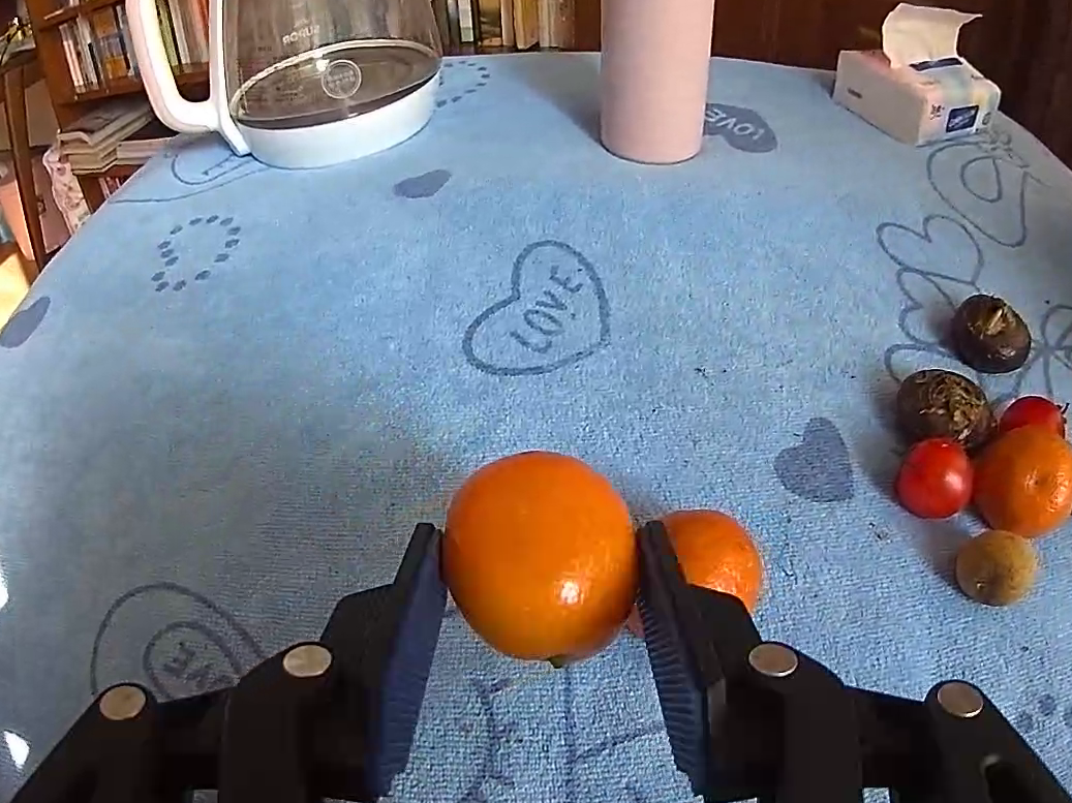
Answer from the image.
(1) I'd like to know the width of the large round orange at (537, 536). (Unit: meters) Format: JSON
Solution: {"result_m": 0.035}
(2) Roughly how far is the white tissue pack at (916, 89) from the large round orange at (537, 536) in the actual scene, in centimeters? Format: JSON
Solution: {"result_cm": 44.7}
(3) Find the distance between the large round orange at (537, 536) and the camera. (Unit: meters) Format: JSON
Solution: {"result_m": 0.105}
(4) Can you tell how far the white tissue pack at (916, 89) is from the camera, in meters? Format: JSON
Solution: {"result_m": 0.369}
